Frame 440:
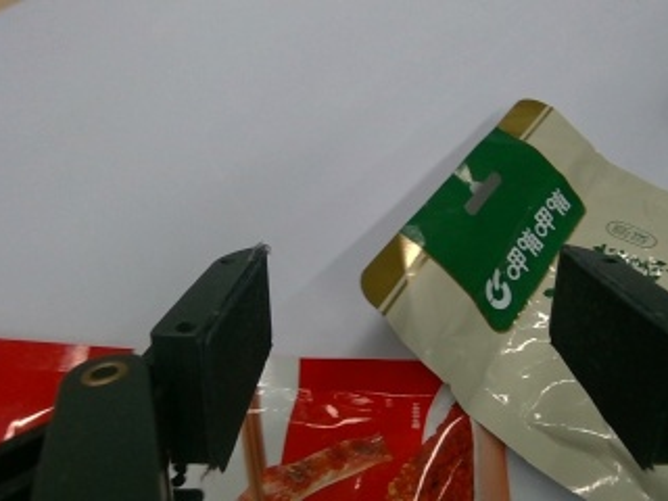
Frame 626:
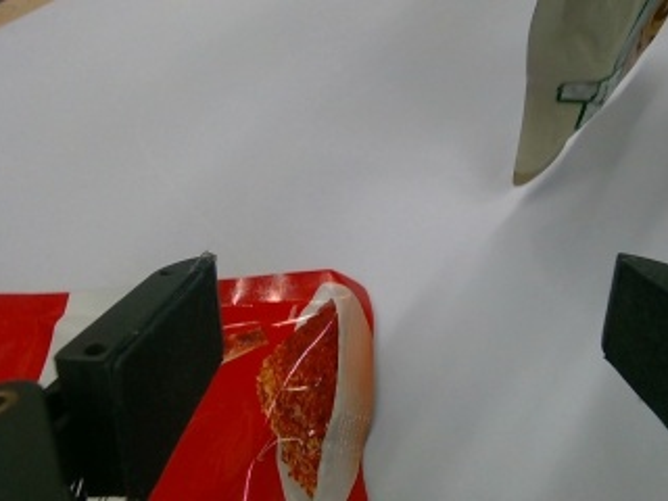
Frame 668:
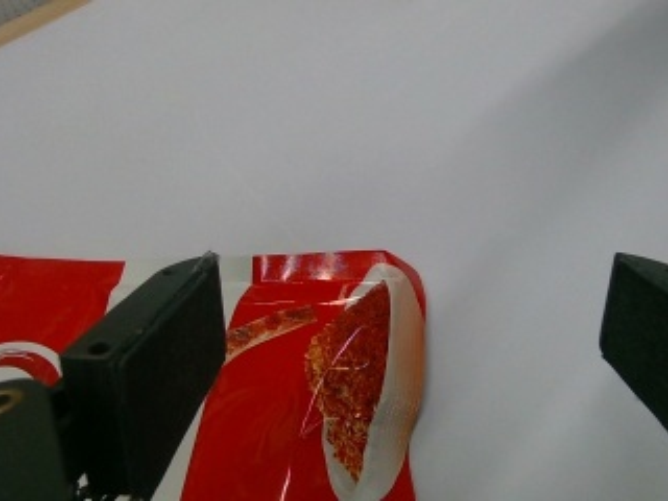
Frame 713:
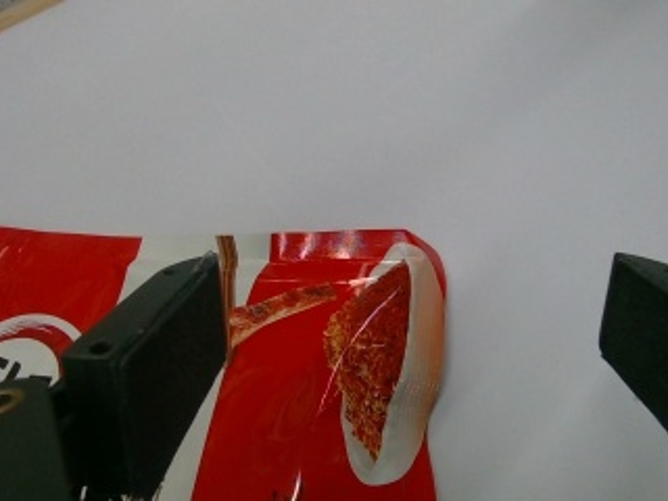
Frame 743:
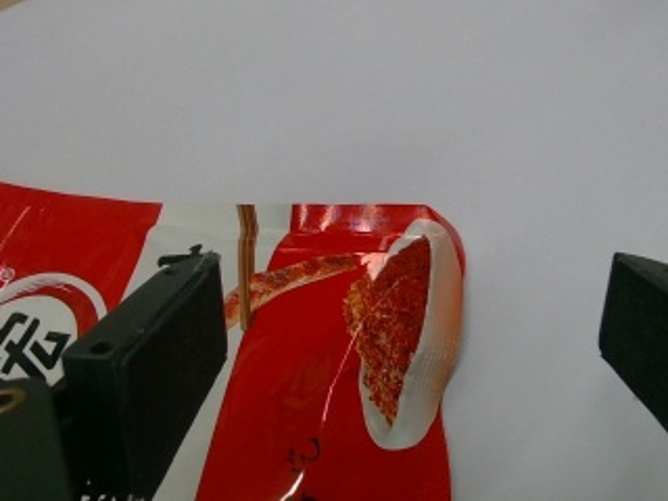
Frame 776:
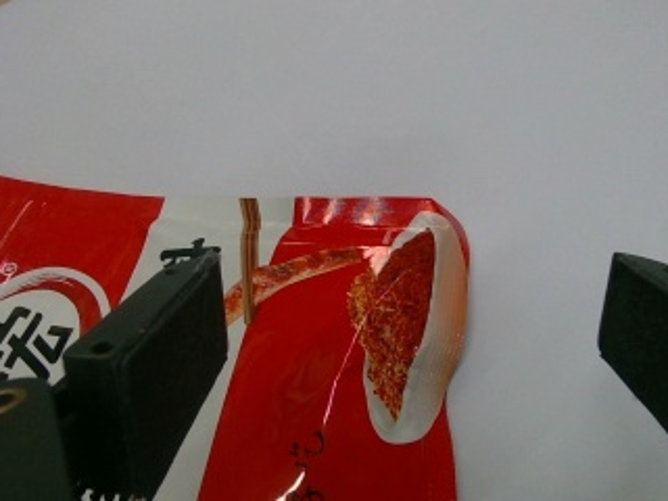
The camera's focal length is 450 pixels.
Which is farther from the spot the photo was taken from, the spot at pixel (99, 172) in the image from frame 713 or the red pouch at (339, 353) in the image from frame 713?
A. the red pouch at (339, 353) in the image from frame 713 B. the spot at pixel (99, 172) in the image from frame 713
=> B.
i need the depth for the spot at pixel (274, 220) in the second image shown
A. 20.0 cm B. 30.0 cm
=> A.
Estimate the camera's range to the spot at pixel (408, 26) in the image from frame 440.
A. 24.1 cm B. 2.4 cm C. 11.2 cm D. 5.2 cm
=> A.
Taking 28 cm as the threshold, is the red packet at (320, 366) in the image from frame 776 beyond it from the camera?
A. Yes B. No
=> B.
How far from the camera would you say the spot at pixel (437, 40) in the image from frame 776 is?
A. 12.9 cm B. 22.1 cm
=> B.
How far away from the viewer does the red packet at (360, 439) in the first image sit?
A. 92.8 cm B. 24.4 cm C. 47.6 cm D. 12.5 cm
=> D.
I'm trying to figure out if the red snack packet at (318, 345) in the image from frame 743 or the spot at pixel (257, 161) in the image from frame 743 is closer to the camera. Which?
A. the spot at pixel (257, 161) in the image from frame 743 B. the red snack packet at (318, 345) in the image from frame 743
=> B.
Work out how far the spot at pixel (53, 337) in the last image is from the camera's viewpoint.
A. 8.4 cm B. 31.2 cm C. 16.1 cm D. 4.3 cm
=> C.
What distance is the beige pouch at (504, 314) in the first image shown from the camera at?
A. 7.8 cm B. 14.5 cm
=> B.
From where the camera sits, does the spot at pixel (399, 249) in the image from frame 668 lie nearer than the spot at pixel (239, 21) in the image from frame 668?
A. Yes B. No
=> A.
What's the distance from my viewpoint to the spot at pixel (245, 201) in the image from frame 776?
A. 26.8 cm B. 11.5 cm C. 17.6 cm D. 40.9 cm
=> C.
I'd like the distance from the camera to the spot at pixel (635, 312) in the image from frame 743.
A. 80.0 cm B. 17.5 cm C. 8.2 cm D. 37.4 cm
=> C.
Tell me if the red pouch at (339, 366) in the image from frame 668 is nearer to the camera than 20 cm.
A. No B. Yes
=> B.
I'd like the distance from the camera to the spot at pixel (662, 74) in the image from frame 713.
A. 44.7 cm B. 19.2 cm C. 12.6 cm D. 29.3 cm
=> B.
